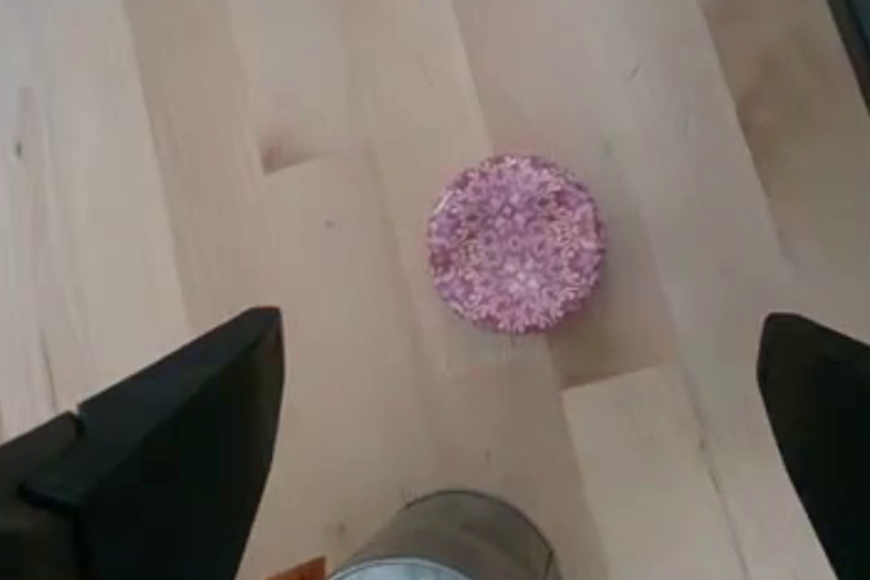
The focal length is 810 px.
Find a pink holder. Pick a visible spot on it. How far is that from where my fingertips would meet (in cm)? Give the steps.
Where the fingertips would meet: pixel (533, 348), depth ≈ 10.9 cm
Pink holder: pixel (516, 241), depth ≈ 27.5 cm
Forward = object depth - fingertip depth = 27.5 - 10.9 = 16.6 cm
Right of the fingertips ≈ 1.0 cm
Down from the fingertips ≈ -0.8 cm
Total distance = sqrt(forward^2 + right^2 + down^2) = sqrt(16.6^2 + 1.0^2 + (-0.8)^2) = 16.6 cm
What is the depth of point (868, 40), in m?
0.169
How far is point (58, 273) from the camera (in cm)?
34.8
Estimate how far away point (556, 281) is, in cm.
27.0
